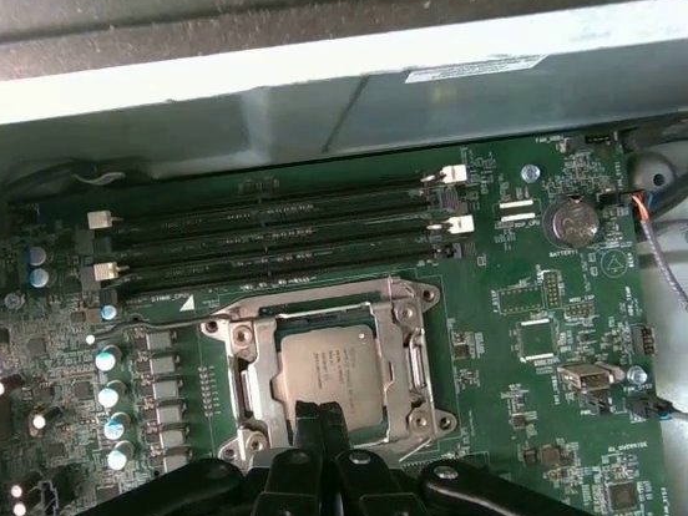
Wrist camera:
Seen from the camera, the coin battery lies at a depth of twenty-one centimetres.
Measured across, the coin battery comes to two centimetres.
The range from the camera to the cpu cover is twenty-one centimetres.
